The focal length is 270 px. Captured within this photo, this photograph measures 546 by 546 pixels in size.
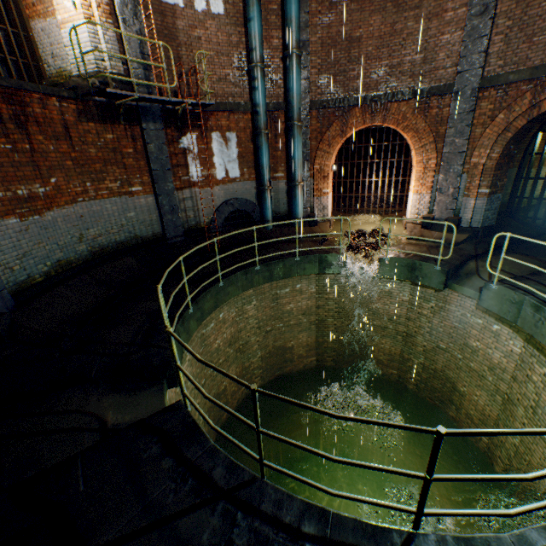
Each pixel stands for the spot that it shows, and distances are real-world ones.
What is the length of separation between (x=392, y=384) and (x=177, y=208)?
1034 centimetres

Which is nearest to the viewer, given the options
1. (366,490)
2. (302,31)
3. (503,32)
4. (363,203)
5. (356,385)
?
(503,32)

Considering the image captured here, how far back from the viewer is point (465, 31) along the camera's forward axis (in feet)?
26.8

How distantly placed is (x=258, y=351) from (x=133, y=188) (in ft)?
22.5

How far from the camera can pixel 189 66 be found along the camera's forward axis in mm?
8867

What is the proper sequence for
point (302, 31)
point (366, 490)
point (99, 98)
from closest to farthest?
1. point (99, 98)
2. point (302, 31)
3. point (366, 490)

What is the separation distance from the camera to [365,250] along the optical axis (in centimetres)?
997

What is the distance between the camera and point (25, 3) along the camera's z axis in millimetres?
7828

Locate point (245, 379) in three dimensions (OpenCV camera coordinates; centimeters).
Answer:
(-101, 385, 991)

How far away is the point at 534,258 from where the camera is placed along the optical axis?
8305 mm

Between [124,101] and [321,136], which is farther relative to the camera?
[321,136]

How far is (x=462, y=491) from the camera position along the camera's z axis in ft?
28.8

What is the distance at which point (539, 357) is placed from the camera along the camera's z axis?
19.3ft

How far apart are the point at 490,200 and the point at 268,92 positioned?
28.6ft

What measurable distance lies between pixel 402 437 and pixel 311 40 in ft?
50.1

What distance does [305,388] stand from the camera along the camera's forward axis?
11680mm

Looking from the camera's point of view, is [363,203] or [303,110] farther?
[363,203]

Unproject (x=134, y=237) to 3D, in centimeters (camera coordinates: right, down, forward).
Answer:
(-447, -114, 880)

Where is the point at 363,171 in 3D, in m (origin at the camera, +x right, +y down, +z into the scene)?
(7.78, -8.81, 23.59)

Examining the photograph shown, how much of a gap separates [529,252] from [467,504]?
325 inches

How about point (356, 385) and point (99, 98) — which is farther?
point (356, 385)

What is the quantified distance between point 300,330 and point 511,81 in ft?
32.9

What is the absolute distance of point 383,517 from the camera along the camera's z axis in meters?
11.4
